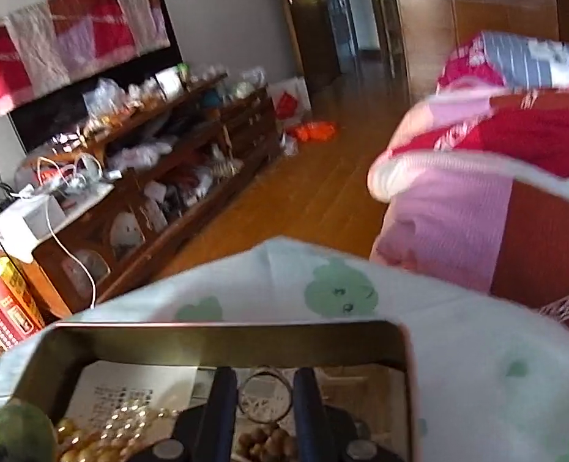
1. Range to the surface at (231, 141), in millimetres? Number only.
1665
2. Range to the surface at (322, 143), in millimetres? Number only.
2117
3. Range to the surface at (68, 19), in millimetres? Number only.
1102
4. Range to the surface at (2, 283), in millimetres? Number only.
958
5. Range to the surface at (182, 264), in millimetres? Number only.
1347
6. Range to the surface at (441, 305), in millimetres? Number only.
205
